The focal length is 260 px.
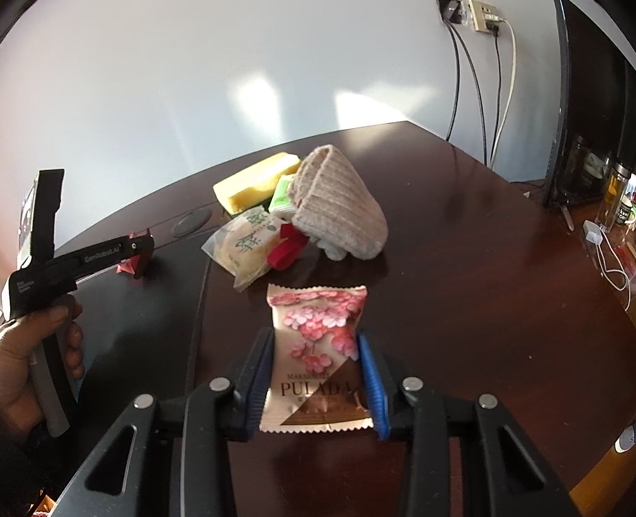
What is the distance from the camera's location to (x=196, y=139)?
1.423ft

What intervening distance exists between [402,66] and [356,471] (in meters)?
0.59

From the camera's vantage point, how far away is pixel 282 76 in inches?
15.23

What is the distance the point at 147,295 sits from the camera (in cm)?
22.4

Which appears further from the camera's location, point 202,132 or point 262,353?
point 202,132

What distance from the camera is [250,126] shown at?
0.44 meters

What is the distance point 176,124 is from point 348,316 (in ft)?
1.64

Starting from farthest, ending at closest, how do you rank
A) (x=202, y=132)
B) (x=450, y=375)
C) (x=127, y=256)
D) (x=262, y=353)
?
(x=202, y=132) → (x=127, y=256) → (x=450, y=375) → (x=262, y=353)

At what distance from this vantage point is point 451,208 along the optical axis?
229mm

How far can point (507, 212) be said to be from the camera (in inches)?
8.25

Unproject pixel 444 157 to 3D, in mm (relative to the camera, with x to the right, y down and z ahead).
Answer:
(177, -143, 314)

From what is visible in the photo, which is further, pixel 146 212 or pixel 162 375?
pixel 146 212

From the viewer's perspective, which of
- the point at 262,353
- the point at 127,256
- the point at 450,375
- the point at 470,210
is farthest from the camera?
the point at 470,210

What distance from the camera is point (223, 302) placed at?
0.647ft

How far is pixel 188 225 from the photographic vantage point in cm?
30.7

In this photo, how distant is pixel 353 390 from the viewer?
0.323ft

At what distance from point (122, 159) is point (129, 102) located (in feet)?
0.43

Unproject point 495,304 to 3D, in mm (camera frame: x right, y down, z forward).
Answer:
(122, 30, 146)

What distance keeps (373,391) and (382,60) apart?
0.54 m

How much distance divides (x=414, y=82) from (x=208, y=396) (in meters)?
0.58

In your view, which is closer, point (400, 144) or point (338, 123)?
point (400, 144)

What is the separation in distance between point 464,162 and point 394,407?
34.2 centimetres

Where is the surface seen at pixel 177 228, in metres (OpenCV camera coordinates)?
(-0.188, -0.041, 0.310)
